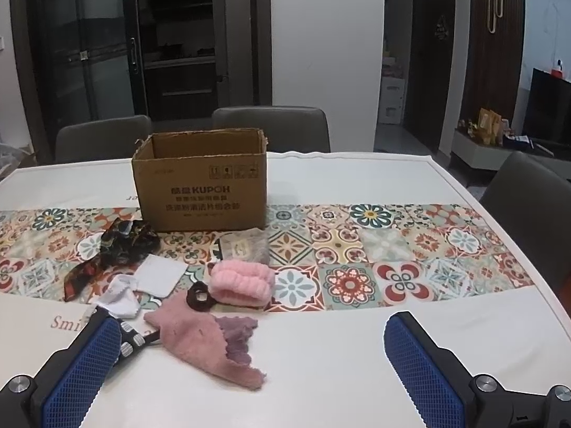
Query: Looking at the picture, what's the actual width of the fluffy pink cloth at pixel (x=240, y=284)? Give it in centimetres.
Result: 6.2 cm or so.
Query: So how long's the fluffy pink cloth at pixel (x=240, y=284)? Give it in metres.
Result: It comes to about 0.089 m.
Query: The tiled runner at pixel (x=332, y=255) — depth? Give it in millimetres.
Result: The depth is 536 mm.
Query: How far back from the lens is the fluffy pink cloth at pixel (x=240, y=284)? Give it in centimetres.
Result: I'd estimate 43.3 cm.
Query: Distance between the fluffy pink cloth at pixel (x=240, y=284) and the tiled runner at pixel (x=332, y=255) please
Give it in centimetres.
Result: Looks like 18.6 cm.
